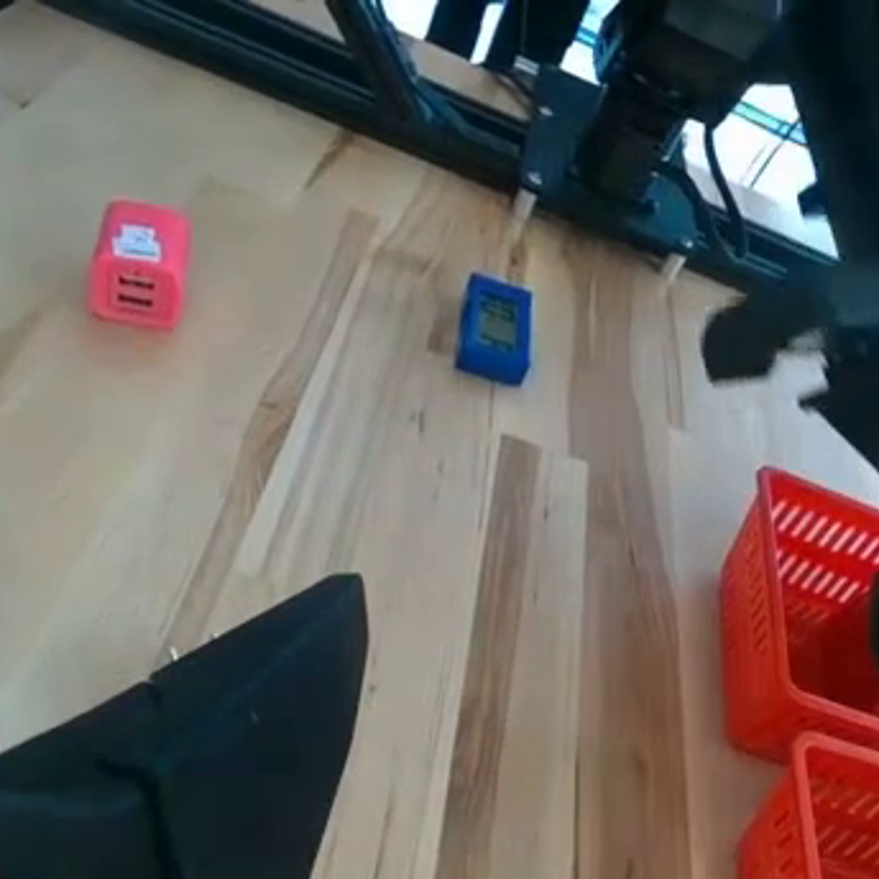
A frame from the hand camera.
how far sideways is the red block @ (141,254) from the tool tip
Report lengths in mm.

175 mm to the left.

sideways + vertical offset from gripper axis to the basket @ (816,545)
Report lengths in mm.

107 mm to the right; 113 mm down.

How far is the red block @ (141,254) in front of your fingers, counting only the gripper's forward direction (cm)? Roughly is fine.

Around 24 cm.

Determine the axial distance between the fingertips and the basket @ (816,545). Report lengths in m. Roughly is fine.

Around 0.24 m.

